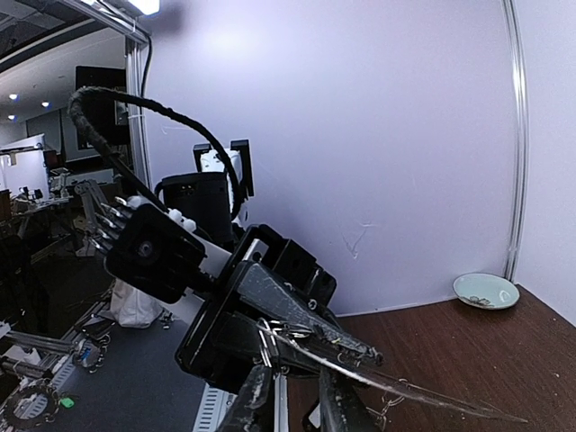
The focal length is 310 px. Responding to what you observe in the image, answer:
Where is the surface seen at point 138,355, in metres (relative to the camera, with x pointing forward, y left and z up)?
(0.588, 0.352, -0.325)

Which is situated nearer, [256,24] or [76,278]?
[256,24]

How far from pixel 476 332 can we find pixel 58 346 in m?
1.021

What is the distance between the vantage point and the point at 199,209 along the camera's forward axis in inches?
8.94

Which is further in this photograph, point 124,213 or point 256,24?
point 256,24

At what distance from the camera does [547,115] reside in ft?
1.877

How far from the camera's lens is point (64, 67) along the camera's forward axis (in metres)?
3.055

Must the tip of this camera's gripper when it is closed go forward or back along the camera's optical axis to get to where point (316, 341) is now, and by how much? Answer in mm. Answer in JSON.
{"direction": "forward", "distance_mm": 27}

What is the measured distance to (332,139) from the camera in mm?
692

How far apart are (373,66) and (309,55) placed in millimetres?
155

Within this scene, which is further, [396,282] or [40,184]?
[40,184]

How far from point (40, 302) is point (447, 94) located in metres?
2.524

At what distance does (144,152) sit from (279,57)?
1.283 feet

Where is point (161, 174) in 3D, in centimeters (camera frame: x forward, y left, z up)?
(69.4, 31.7, 9.5)

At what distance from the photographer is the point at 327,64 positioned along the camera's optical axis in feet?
2.106

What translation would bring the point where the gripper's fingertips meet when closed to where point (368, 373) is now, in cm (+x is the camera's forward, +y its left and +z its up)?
(1.5, -2.9, -0.8)

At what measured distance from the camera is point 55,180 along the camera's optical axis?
3116 mm

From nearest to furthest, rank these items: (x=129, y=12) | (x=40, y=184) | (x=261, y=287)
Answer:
(x=261, y=287)
(x=129, y=12)
(x=40, y=184)

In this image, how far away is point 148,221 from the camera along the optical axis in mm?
116

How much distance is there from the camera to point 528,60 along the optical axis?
0.591m

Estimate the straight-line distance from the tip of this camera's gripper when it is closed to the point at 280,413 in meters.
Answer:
0.453

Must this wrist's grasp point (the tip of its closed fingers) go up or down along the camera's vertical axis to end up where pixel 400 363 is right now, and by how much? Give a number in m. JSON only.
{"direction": "down", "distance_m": 0.243}

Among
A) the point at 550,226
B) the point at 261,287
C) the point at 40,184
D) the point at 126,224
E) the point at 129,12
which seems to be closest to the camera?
the point at 126,224

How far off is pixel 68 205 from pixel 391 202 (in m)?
4.178

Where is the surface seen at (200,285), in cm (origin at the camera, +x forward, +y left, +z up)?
(15.7, 5.0, -3.9)

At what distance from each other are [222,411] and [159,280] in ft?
1.488

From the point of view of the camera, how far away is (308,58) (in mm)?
637
